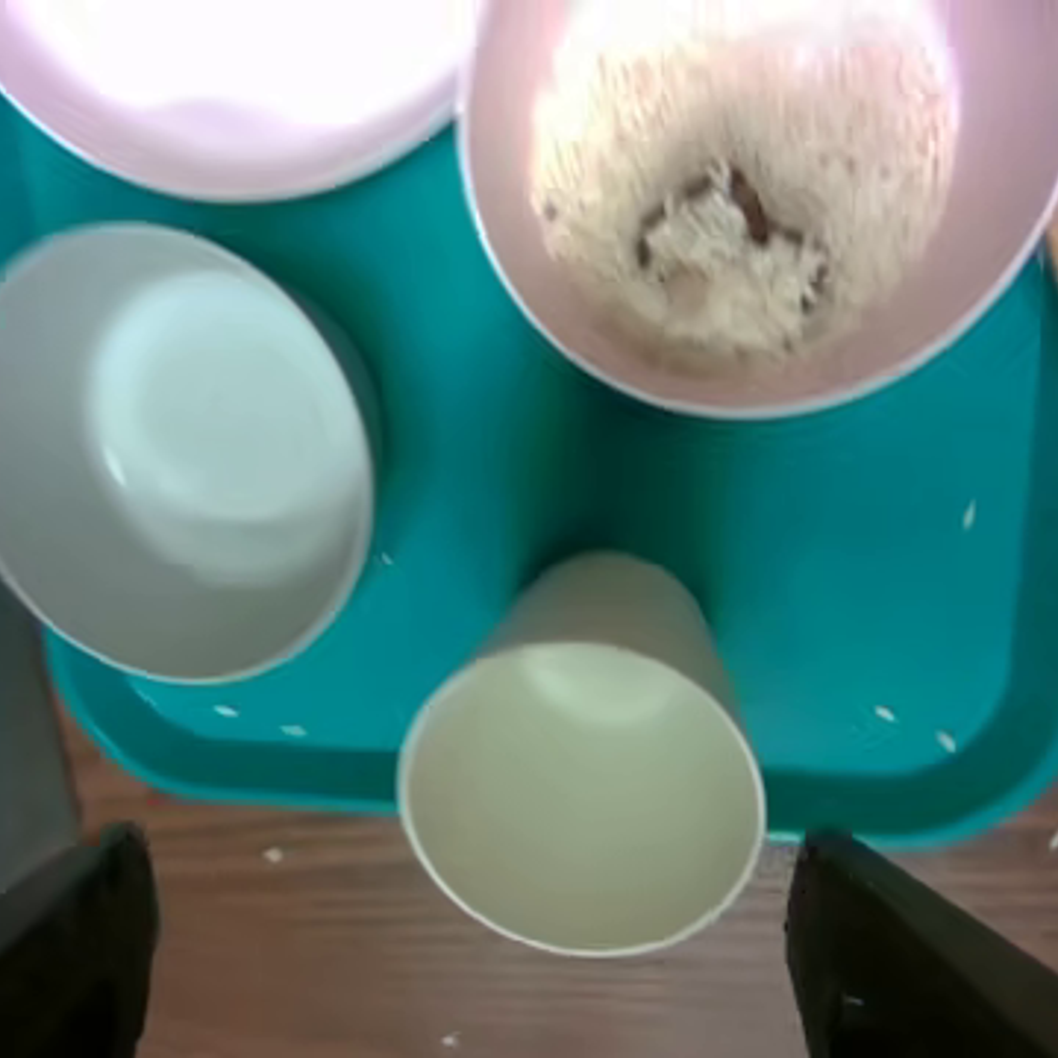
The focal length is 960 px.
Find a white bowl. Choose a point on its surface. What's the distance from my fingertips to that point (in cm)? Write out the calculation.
Where the fingertips would meet: at (466, 875), depth ≈ 9.5 cm
White bowl: at (160, 442), depth ≈ 29.1 cm
Ahead = object depth − fingertip depth = 29.1 − 9.5 = 19.6 cm
Right of the fingertips ≈ -9.4 cm
Down from the fingertips ≈ -6.0 cm
Total distance = √(ahead² + right² + down²) = √(19.6² + (-9.4)² + (-6.0)²) = 22.6 cm
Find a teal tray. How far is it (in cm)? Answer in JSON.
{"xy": [877, 530], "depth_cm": 25.3}
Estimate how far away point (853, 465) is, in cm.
24.9
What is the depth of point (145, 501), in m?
0.297
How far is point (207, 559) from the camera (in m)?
0.296
